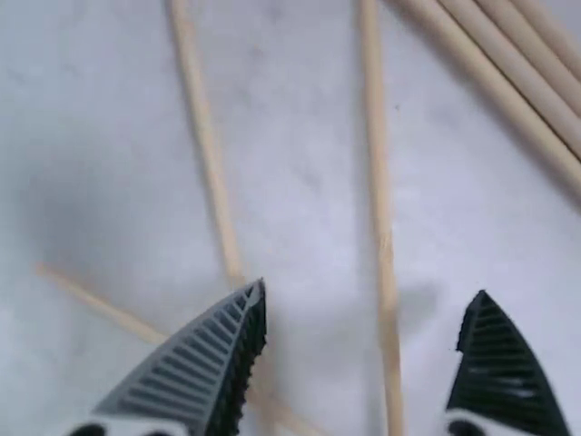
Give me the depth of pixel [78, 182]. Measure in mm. 175
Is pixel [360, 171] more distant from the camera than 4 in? yes
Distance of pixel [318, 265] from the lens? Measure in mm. 167
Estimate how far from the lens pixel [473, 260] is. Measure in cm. 15.6
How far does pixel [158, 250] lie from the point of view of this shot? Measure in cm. 17.6
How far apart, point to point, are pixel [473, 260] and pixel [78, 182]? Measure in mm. 163
